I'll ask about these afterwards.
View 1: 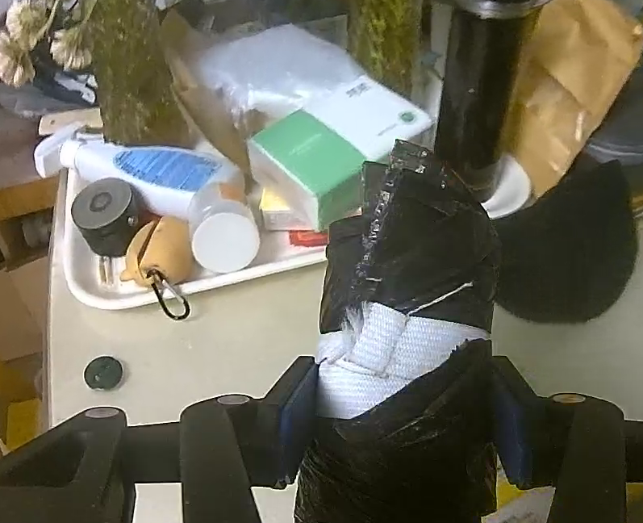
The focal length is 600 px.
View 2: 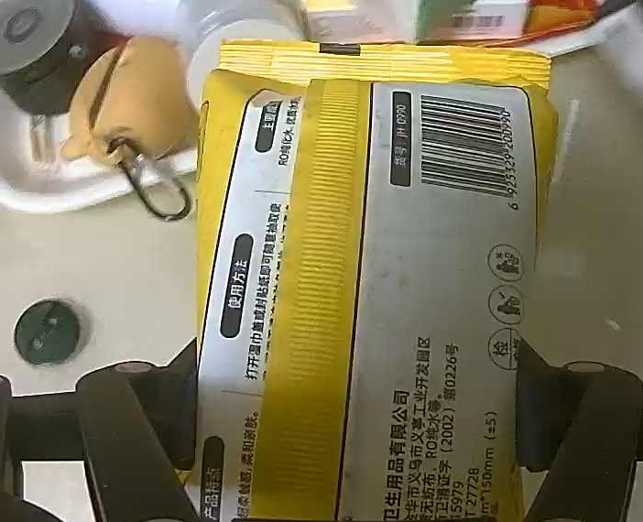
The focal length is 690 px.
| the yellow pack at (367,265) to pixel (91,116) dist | 19 cm |
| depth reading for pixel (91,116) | 27 cm |
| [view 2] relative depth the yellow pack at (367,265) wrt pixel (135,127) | -15 cm |
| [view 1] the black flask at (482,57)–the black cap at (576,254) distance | 17 cm |
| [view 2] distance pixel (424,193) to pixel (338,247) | 2 cm |
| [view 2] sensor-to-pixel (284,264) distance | 12 cm |
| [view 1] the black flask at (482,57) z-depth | 45 cm |
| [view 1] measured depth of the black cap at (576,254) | 41 cm |
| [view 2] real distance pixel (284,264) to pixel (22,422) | 5 cm |
